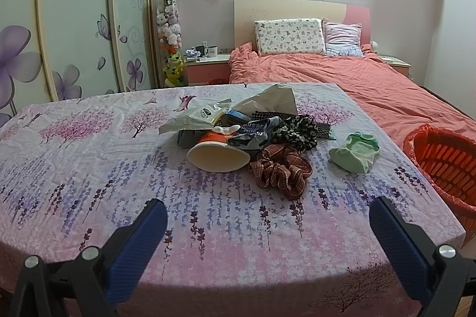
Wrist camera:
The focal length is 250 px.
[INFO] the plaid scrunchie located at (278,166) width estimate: 7.5 cm
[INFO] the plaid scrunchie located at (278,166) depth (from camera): 32.0 cm
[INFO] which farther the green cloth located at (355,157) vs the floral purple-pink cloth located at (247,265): the green cloth
